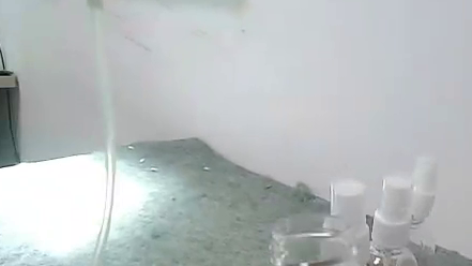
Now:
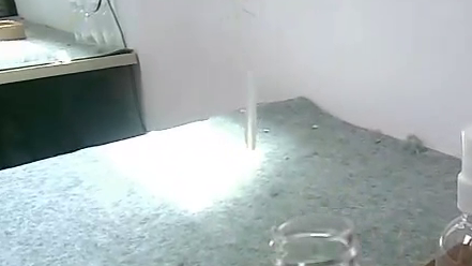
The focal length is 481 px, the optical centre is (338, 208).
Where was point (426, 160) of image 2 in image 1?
[313, 207]
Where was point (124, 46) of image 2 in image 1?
[3, 68]
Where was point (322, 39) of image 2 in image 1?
[218, 83]
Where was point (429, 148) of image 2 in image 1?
[317, 196]
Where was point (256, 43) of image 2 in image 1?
[149, 80]
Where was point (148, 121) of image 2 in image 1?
[23, 152]
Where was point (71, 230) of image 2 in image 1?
out of view
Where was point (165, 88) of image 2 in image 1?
[45, 116]
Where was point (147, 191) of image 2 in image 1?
[9, 228]
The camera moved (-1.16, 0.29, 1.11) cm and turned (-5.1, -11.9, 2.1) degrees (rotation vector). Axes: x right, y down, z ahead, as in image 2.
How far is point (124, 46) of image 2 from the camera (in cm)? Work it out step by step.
In image 1: (3, 68)
Lens distortion: small
Without the rotation = (3, 68) rotated by (5.1, 11.9, -2.1) degrees = (123, 49)
Disparity in y = 49 − 46 = 3 px, too small to triangulate
Depth by eye ≈ 118.0 cm
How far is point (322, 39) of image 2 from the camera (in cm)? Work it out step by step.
In image 1: (218, 83)
Lens distortion: small
Without the rotation = (218, 83) rotated by (5.1, 11.9, -2.1) degrees = (313, 43)
Disparity in x = 313 − 322 = -9 px, too small to triangulate
Depth by eye ≈ 66.7 cm
